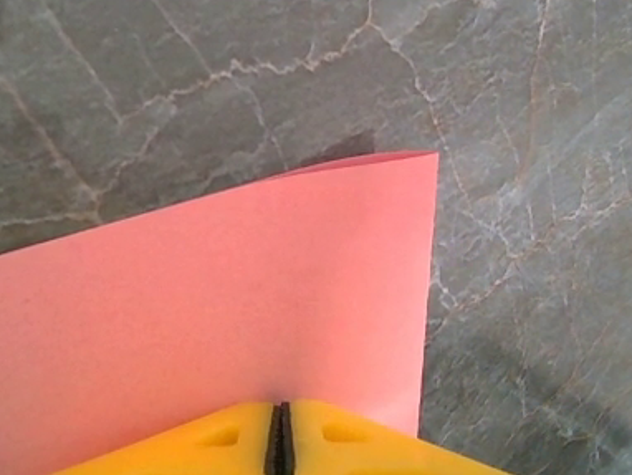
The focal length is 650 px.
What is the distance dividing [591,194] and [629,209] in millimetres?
15

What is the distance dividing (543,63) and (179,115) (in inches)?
2.41

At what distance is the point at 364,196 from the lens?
8.7cm

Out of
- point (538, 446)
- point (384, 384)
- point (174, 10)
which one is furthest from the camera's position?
point (538, 446)

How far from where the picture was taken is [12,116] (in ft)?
0.19

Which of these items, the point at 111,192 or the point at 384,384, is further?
the point at 384,384

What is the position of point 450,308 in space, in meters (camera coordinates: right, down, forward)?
(0.022, 0.012, 0.111)

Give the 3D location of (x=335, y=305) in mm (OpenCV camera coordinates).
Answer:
(2, 9, 90)

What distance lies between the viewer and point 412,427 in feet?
0.37

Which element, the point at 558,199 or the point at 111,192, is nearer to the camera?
the point at 111,192

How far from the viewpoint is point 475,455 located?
0.434ft

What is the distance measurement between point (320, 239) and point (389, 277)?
0.01 m

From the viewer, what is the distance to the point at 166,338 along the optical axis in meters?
0.08

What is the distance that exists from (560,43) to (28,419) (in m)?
0.09

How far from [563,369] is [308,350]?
7.4cm

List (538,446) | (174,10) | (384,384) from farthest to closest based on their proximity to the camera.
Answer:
(538,446) > (384,384) > (174,10)

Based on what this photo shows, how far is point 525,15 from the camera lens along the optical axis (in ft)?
0.31

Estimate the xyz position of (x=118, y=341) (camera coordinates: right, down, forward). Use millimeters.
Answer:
(-22, 12, 73)

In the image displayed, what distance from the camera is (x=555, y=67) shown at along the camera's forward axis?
0.340 ft

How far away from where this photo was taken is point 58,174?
0.06 metres

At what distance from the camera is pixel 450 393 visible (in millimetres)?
119

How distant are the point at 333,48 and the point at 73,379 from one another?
0.160 ft
